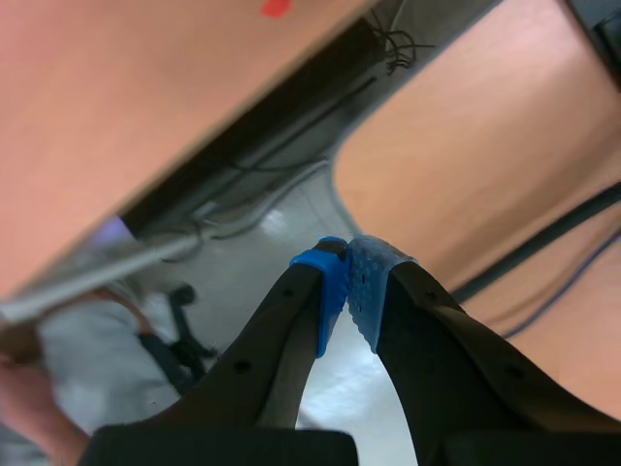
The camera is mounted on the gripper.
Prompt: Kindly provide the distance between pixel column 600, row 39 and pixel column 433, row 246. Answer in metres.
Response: 0.209

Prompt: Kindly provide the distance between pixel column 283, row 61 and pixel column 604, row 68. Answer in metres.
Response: 0.273

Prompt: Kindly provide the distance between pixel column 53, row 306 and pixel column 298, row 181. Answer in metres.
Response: 0.715

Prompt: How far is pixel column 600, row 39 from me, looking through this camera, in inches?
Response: 11.7

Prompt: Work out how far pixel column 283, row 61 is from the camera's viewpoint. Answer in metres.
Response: 0.366

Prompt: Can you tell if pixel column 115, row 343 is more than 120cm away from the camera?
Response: No

